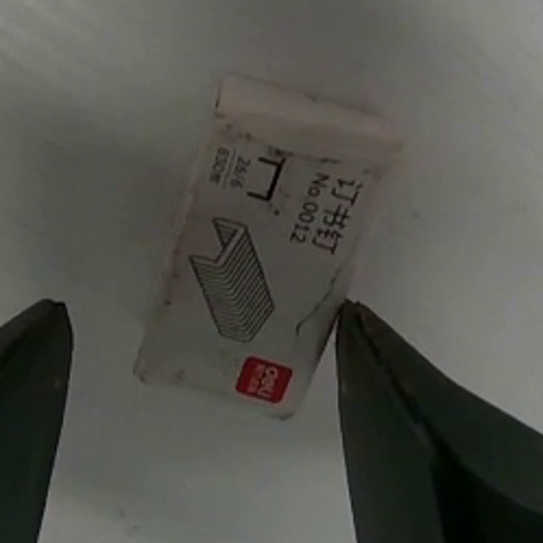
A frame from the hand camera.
Verify: width of the box > 1 cm? (Y/N) Y
distance from camera to the box? I need it in cm. 12.8
